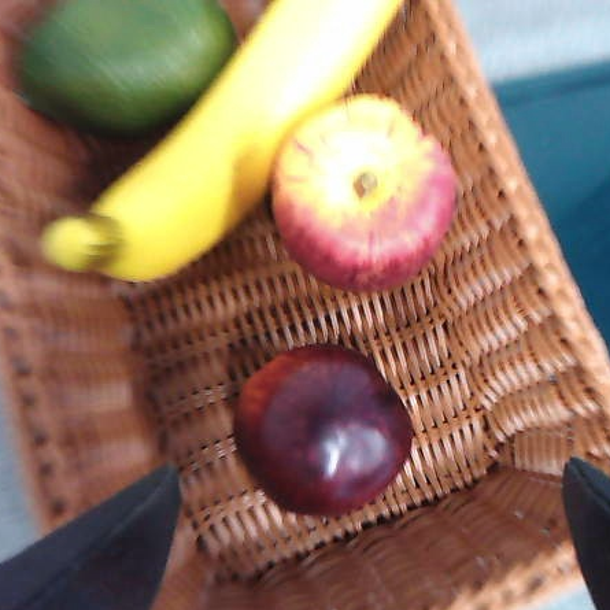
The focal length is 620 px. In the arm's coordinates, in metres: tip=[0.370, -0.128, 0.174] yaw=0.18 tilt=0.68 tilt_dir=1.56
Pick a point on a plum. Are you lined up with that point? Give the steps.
Plum: pixel (324, 429)
Spot straight below the gripper: (341, 497)
Gap right in the image ≈ -0.006 m
Gap up in the image ≈ 0.020 m
Image right, in the arm's axes = (cos(yaw), sin(yaw)) = (cos(0.18), sin(0.18)) = (0.984, 0.179)
Image up, in the arm's axes = (-sin(yaw), cos(yaw)) = (-0.179, 0.984)
Move = gap right × image right + gap up × image up = -0.006 × (0.984, 0.179) + 0.020 × (-0.179, 0.984) = (-0.009, 0.019) m
New position = tip + move = (0.370, -0.128) + (-0.009, 0.019) = (0.361, -0.109) m
Distance to move = √((-0.009)² + 0.019²) = 0.021 m
Lined up (within 0.02 m)? 0.021 ≥ 0.02, so no
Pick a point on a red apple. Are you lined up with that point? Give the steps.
Red apple: pixel (363, 192)
Spot straight below the gripper: (341, 497)
Gap right in the image ≈ 0.006 m
Gap up in the image ≈ 0.104 m
Image right, in the arm's axes = (cos(yaw), sin(yaw)) = (cos(0.18), sin(0.18)) = (0.984, 0.179)
Image up, in the arm's axes = (-sin(yaw), cos(yaw)) = (-0.179, 0.984)
Move = gap right × image right + gap up × image up = 0.006 × (0.984, 0.179) + 0.104 × (-0.179, 0.984) = (-0.013, 0.103) m
New position = tip + move = (0.370, -0.128) + (-0.013, 0.103) = (0.357, -0.025) m
Distance to move = √((-0.013)² + 0.103²) = 0.104 m
Lined up (within 0.02 m)? 0.104 ≥ 0.02, so no
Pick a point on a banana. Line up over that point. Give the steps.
Banana: pixel (220, 144)
Spot straight below the gripper: (341, 497)
Gap right in the image ≈ -0.046 m
Gap up in the image ≈ 0.127 m
Image right, in the arm's axes = (cos(yaw), sin(yaw)) = (cos(0.18), sin(0.18)) = (0.984, 0.179)
Image up, in the arm's axes = (-sin(yaw), cos(yaw)) = (-0.179, 0.984)
Move = gap right × image right + gap up × image up = -0.046 × (0.984, 0.179) + 0.127 × (-0.179, 0.984) = (-0.068, 0.117) m
New position = tip + move = (0.370, -0.128) + (-0.068, 0.117) = (0.302, -0.011) m
Distance to move = √((-0.068)² + 0.117²) = 0.135 m
Lined up already (within 0.02 m)? 0.135 ≥ 0.02, so no
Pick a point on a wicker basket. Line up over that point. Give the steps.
Wicker basket: pixel (528, 315)
Spot straight below the gripper: (341, 497)
Gap right in the image ≈ 0.075 m
Gap up in the image ≈ 0.070 m
Image right, in the arm's axes = (cos(yaw), sin(yaw)) = (cos(0.18), sin(0.18)) = (0.984, 0.179)
Image up, in the arm's axes = (-sin(yaw), cos(yaw)) = (-0.179, 0.984)
Move = gap right × image right + gap up × image up = 0.075 × (0.984, 0.179) + 0.070 × (-0.179, 0.984) = (0.061, 0.082) m
New position = tip + move = (0.370, -0.128) + (0.061, 0.082) = (0.431, -0.046) m
Distance to move = √(0.061² + 0.082²) = 0.102 m
Lined up already (within 0.02 m)? 0.102 ≥ 0.02, so no
